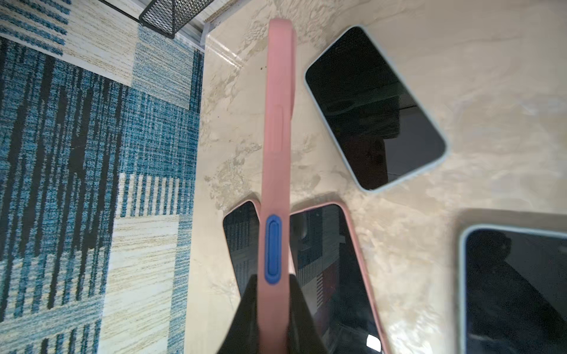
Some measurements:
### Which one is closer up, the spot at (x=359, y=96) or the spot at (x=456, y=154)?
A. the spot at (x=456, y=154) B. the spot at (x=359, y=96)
A

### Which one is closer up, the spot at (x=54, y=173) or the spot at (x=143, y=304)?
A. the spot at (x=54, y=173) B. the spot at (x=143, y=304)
A

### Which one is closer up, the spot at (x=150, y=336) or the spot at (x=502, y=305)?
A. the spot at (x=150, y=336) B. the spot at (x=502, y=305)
B

